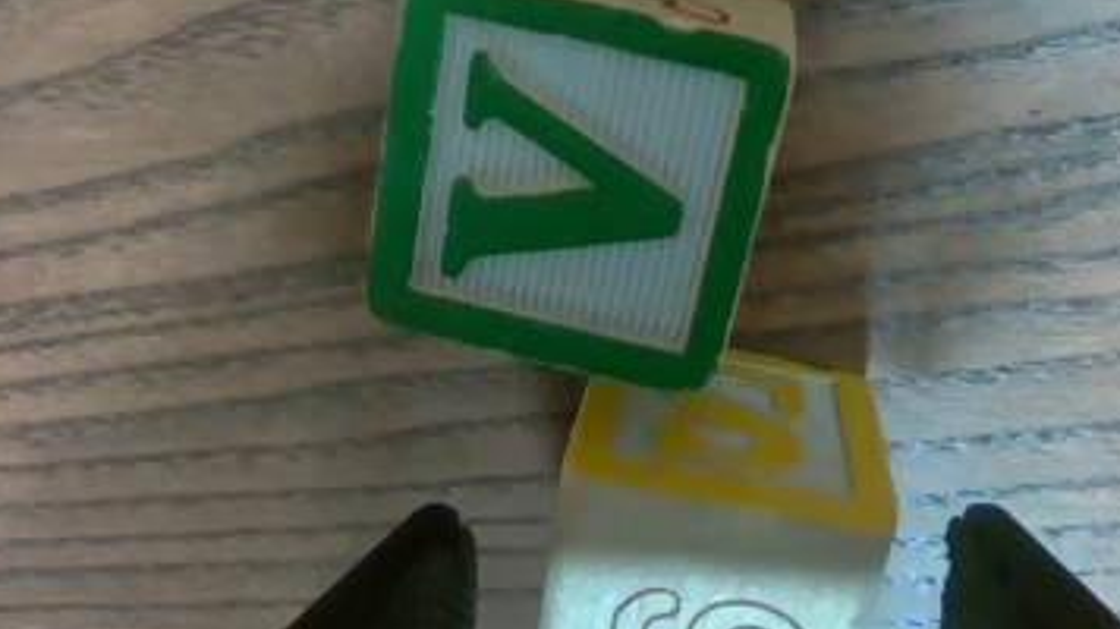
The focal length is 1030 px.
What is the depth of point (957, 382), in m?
0.113
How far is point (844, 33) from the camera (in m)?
0.103
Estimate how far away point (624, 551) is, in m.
0.088
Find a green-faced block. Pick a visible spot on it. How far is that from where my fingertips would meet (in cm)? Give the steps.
Where the fingertips would meet: pixel (681, 562), depth: about 9.5 cm
Green-faced block: pixel (596, 70), depth: about 7.6 cm
Ahead = object depth - fingertip depth = 7.6 - 9.5 = -1.9 cm
Right of the fingertips: about -0.6 cm
Down from the fingertips: about -4.3 cm
Total distance = sqrt(ahead^2 + right^2 + down^2) = sqrt((-1.9)^2 + (-0.6)^2 + (-4.3)^2) = 4.7 cm
